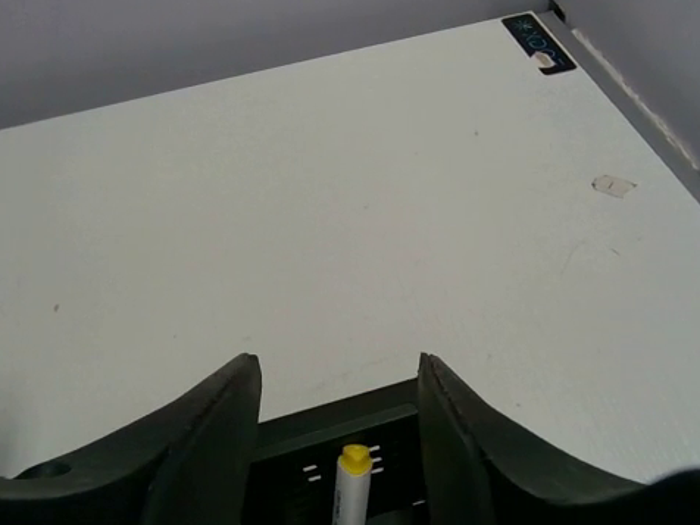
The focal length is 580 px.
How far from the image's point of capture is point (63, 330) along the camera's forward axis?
1.371ft

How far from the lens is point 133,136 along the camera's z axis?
0.560 meters

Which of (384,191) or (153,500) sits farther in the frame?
(384,191)

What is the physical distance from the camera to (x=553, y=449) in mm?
86

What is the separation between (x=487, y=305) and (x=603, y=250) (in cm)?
10.0

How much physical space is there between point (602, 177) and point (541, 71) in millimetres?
151

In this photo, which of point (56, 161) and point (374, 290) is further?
point (56, 161)

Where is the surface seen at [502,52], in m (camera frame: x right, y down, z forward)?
(0.153, -0.210, 0.589)

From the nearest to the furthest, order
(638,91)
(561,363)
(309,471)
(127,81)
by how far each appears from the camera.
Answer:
(309,471)
(561,363)
(638,91)
(127,81)

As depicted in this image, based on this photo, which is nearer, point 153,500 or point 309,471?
point 153,500

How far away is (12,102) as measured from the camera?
625 millimetres

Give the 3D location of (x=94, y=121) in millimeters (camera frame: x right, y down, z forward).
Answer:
(-252, -139, 583)

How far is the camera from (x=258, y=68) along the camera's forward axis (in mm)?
659

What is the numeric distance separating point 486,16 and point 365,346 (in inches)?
18.48

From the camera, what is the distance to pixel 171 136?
0.554m

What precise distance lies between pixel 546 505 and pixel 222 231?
437 mm

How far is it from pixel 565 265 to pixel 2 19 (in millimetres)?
560

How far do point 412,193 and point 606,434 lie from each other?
236 millimetres

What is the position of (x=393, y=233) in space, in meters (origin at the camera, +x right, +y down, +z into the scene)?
(0.034, -0.022, 0.447)

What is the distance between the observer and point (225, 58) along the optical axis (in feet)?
2.107

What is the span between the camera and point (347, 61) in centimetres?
60.5

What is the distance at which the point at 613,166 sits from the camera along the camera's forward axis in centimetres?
47.0

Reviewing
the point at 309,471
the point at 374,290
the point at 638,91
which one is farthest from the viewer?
the point at 638,91
